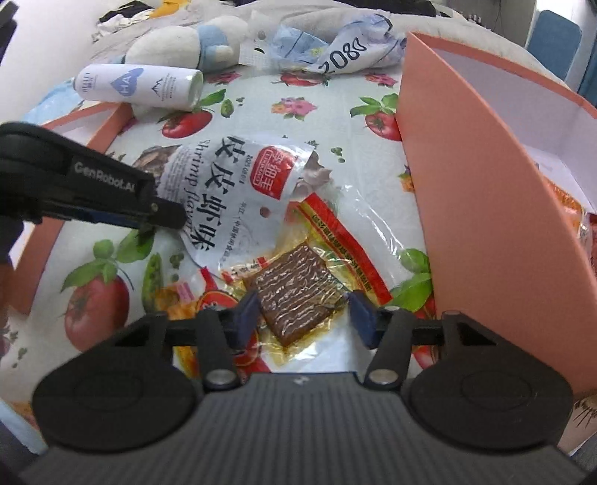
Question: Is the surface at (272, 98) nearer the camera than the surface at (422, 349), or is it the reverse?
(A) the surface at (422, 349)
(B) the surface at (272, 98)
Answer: A

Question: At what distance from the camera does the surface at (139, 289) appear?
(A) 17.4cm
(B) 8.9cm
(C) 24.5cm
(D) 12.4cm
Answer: A

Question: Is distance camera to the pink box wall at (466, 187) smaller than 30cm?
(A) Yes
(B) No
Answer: A

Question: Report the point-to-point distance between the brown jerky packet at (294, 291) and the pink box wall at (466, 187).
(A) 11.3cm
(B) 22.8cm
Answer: A

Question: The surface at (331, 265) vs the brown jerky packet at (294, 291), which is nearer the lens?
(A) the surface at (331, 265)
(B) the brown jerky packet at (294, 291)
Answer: B

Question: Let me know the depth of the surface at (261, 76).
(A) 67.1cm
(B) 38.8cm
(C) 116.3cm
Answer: B

